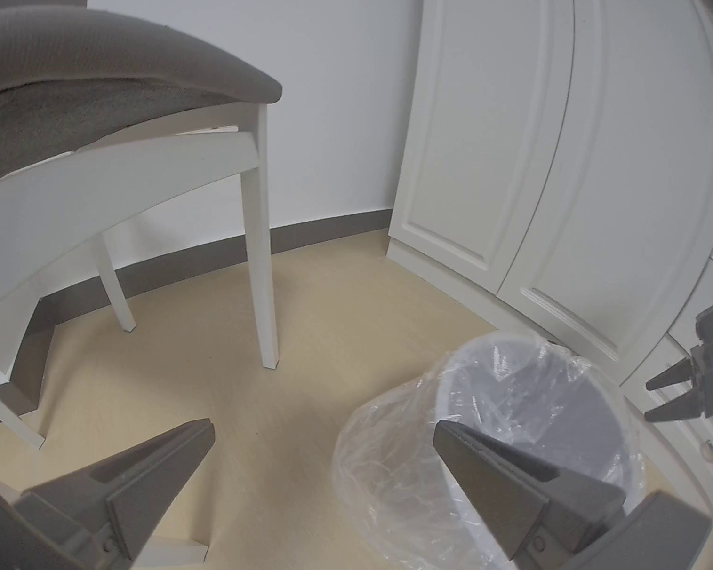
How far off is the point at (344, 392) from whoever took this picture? Somewhere near 41.1 cm.
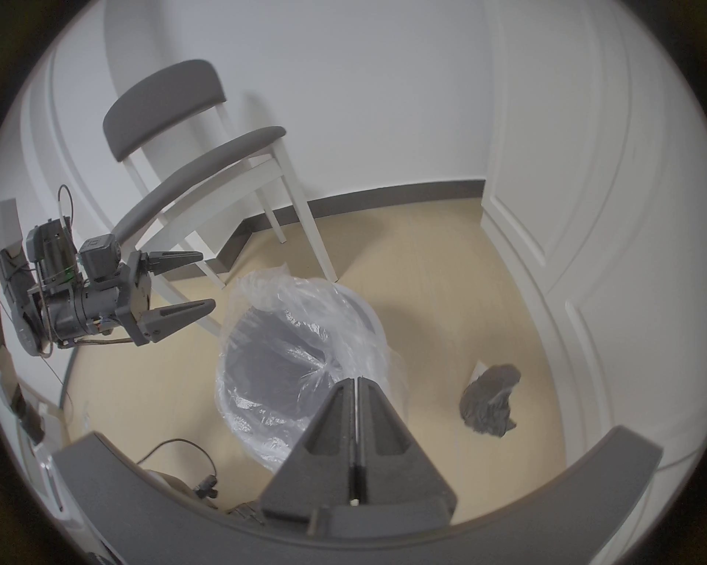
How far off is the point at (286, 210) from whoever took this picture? Somewhere near 84.8 cm.
